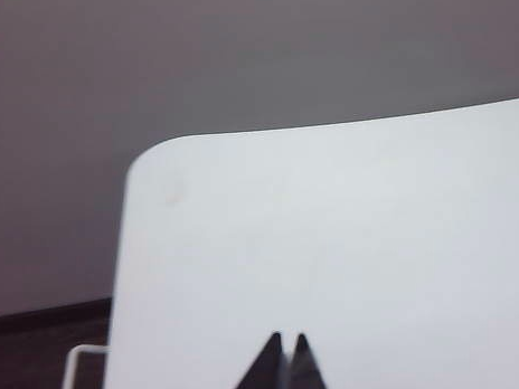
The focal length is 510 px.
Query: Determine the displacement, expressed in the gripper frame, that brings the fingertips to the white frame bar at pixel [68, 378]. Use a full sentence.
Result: Relative to the jaws and in their own frame, the white frame bar at pixel [68, 378] is 16.6 cm left, 21.2 cm down and 15.2 cm forward.
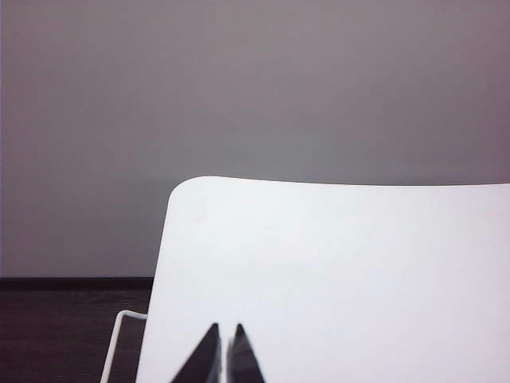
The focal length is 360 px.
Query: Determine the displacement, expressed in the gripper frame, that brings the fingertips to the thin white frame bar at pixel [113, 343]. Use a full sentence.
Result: Relative to the jaws and in their own frame, the thin white frame bar at pixel [113, 343] is 12.7 cm left, 20.0 cm down and 15.7 cm forward.
